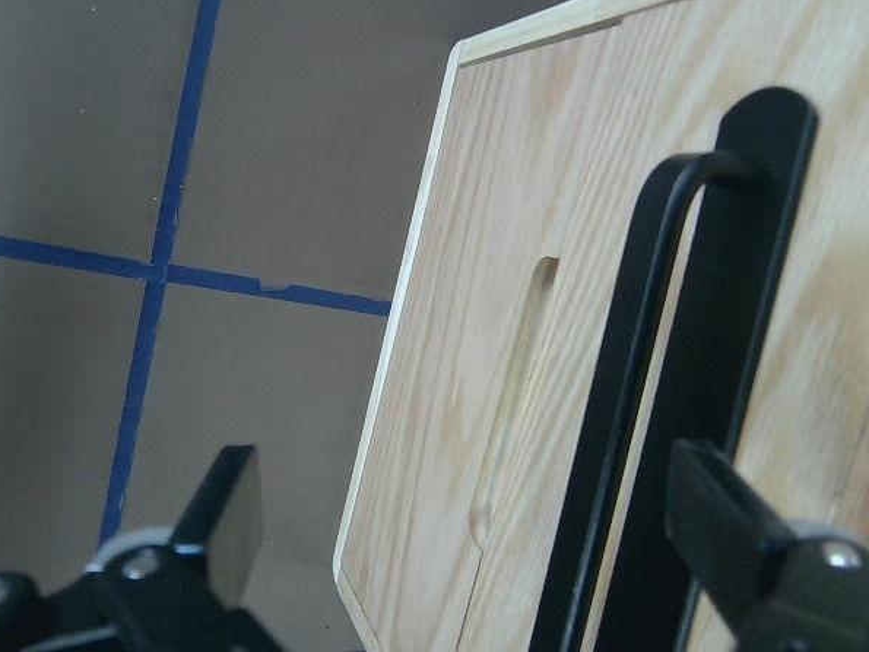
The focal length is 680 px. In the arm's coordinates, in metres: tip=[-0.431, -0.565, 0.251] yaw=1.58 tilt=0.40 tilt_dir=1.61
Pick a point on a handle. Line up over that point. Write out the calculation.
Handle: pixel (754, 173)
Spot straight below the gripper: (274, 294)
Error right in the picture ≈ 0.077 m
Error up in the picture ≈ 0.065 m
Picture right, in the arm's axes = (cos(yaw), sin(yaw)) = (cos(1.58), sin(1.58)) = (-0.009, 1.000)
Picture up, in the arm's axes = (-sin(yaw), cos(yaw)) = (-1.000, -0.009)
Move = error right · picture right + error up · picture up = 0.077 · (-0.009, 1.000) + 0.065 · (-1.000, -0.009) = (-0.066, 0.076) m
Target = tip + move = (-0.431, -0.565) + (-0.066, 0.076) = (-0.497, -0.489) m
Length of the move = √((-0.066)² + 0.076²) = 0.101 m
Lined up to begin with (within 0.02 m)? 0.101 ≥ 0.02, so no
